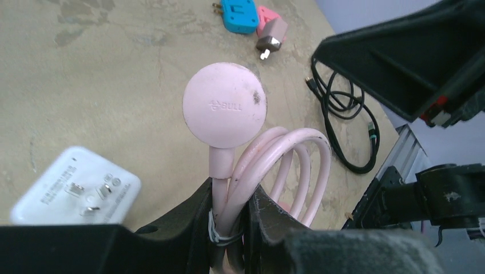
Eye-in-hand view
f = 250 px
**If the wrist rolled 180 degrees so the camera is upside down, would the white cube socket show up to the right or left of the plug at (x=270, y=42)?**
Right

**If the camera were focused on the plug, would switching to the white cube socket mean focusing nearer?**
Yes

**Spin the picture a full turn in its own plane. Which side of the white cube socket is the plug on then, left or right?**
Right

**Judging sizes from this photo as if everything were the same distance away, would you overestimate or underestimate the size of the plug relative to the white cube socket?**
Underestimate

